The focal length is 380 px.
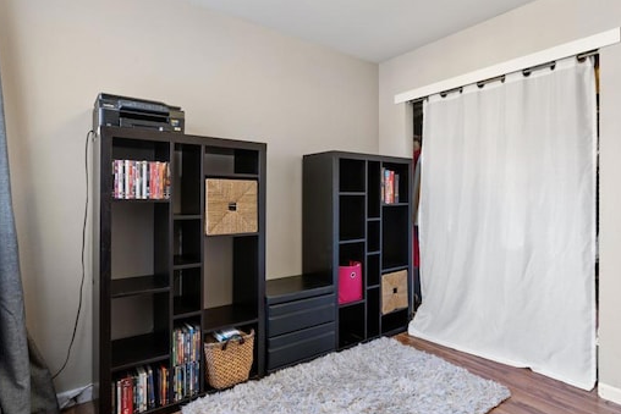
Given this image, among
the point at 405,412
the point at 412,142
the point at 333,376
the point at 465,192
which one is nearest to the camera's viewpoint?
the point at 405,412

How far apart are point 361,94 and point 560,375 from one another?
2.68 meters

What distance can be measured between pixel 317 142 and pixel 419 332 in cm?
184

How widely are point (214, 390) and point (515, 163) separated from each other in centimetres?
247

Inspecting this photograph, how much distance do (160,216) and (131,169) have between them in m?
0.37

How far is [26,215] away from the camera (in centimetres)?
209

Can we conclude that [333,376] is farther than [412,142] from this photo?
No

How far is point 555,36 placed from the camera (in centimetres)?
239

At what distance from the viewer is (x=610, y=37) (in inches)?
83.5

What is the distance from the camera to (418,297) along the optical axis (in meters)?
3.56

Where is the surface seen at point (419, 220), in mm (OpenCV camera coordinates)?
(964, 116, 3300)

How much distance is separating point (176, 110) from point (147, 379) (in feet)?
4.81

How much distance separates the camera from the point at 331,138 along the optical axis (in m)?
3.34

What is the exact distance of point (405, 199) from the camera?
10.9ft

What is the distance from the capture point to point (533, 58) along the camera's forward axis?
8.13 feet

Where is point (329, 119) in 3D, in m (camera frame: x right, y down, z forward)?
(0.17, -0.78, 3.33)

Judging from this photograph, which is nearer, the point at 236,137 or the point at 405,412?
the point at 405,412

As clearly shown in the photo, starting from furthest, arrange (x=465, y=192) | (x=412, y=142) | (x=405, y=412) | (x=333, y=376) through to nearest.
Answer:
(x=412, y=142) > (x=465, y=192) > (x=333, y=376) > (x=405, y=412)

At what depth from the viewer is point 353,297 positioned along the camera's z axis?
2952mm

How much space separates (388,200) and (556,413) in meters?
1.75

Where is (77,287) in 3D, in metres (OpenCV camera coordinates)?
(-1.34, 0.47, 2.24)

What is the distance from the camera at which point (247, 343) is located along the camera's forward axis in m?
2.36

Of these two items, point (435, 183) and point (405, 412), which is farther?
point (435, 183)
